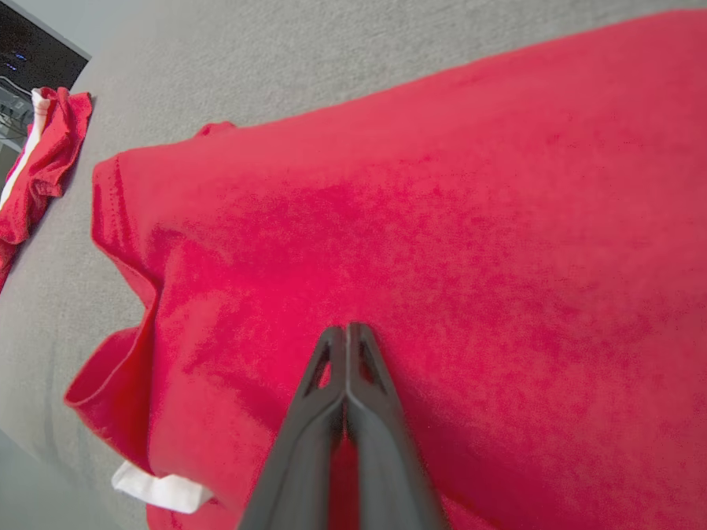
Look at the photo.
how far between point (x=591, y=20) and point (x=79, y=160)
Use centimeters.
approximately 38 cm

how far between point (x=539, y=374) and point (x=46, y=249)
Use centimeters.
approximately 38 cm

how far between point (x=60, y=124) and point (x=265, y=33)
Use centimeters.
approximately 26 cm

